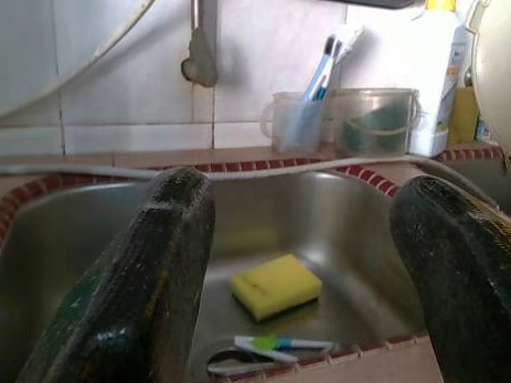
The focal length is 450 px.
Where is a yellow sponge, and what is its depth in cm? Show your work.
Pixel: (277, 285)
Edge pixels: (241, 301), (310, 272)
Apparent size = √((310 − 241)² + (301 − 272)²) = 75 px
Actual size ≈ 9.4 cm
Distance from the camera = focal length × actual size / apparent size = 450 × 9.4 / 75 = 56.4 cm
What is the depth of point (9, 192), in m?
0.43
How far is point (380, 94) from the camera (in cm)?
54.9
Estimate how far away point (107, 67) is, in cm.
53.1
